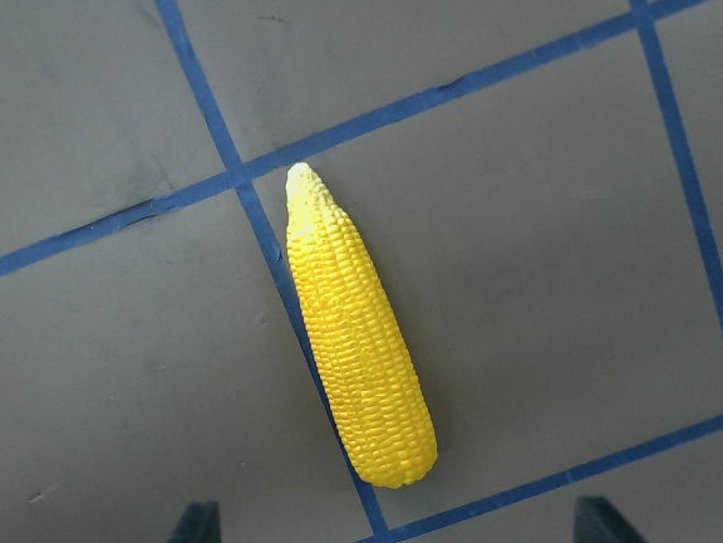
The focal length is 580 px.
Q1. am I lined up on the corn to within 0.04 m
A1. yep

Q2. How far does the hand need to go straight ahead to be even with the corn (metres)? Tell me briefly.
A2. The approach depth from the fingertips to the corn is about 0.144 m.

